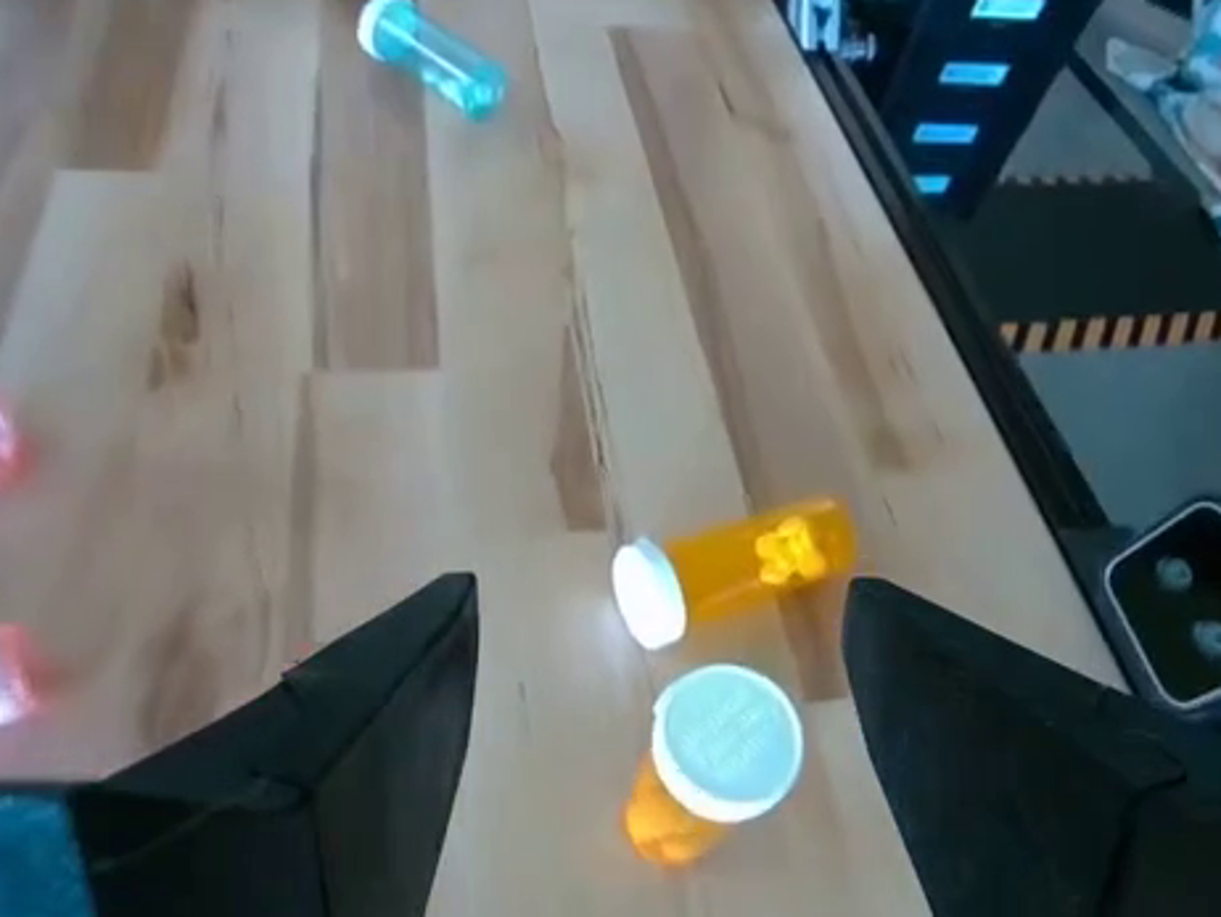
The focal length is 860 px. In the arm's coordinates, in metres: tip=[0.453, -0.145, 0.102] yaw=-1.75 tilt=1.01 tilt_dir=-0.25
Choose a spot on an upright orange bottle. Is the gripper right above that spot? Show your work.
Upright orange bottle: at (725, 754)
Spot straight below the gripper: (592, 848)
Gap right in the image ≈ 0.017 m
Gap up in the image ≈ 0.001 m
Image right, in the arm's axes = (cos(yaw), sin(yaw)) = (cos(-1.75), sin(-1.75)) = (-0.178, -0.984)
Image up, in the arm's axes = (-sin(yaw), cos(yaw)) = (0.984, -0.178)
Move = gap right × image right + gap up × image up = 0.017 × (-0.178, -0.984) + 0.001 × (0.984, -0.178) = (-0.002, -0.017) m
Target = tip + move = (0.453, -0.145) + (-0.002, -0.017) = (0.451, -0.162) m
Distance to move = √((-0.002)² + (-0.017)²) = 0.017 m
Lined up (within 0.02 m)? 0.017 < 0.02, so yes
